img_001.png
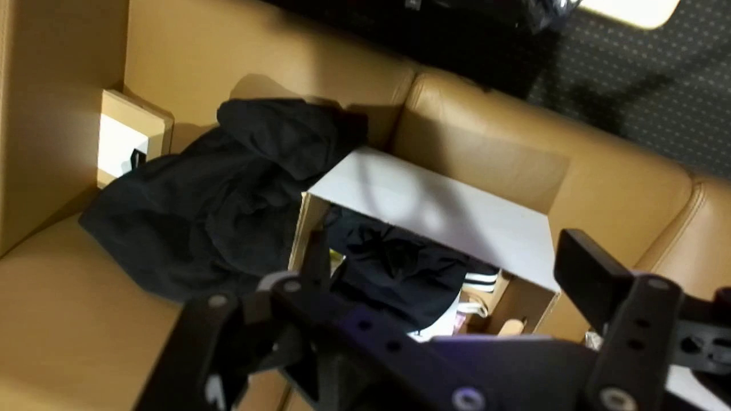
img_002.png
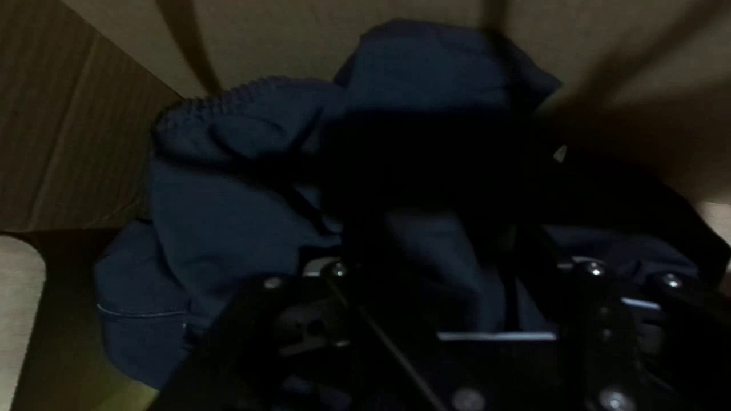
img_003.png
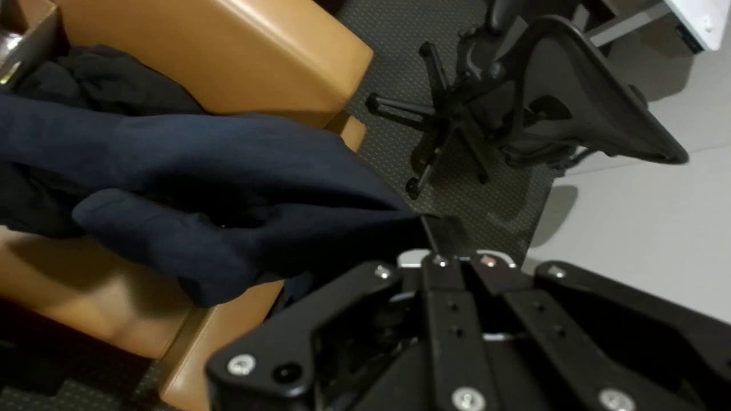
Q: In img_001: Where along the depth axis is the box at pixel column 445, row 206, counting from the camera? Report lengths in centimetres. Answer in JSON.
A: {"estimate_cm": 70.8}
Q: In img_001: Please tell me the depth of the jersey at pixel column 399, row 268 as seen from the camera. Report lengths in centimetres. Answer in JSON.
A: {"estimate_cm": 66.8}
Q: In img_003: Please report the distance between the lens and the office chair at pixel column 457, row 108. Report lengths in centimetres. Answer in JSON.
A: {"estimate_cm": 136.8}
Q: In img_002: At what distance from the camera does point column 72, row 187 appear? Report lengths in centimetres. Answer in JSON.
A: {"estimate_cm": 19.8}
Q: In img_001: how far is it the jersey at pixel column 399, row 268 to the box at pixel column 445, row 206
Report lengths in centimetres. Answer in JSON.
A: {"estimate_cm": 13.4}
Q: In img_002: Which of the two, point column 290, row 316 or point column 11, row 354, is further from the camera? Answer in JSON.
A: {"estimate": "point column 11, row 354"}
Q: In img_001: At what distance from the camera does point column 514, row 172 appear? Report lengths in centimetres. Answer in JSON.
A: {"estimate_cm": 81.7}
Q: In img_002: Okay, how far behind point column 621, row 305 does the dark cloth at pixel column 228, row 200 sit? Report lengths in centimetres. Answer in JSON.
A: {"estimate_cm": 5.2}
